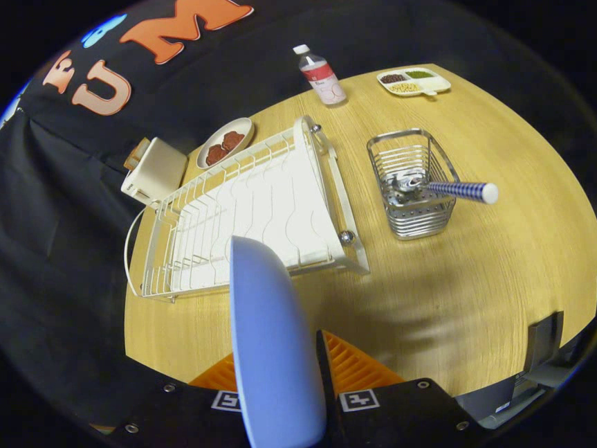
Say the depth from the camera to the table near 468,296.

17.4 cm

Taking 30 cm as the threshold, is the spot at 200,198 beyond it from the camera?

yep

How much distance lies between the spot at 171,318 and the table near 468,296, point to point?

49.6 cm

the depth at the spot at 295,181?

35.9 cm

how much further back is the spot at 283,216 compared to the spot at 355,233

6.8 cm

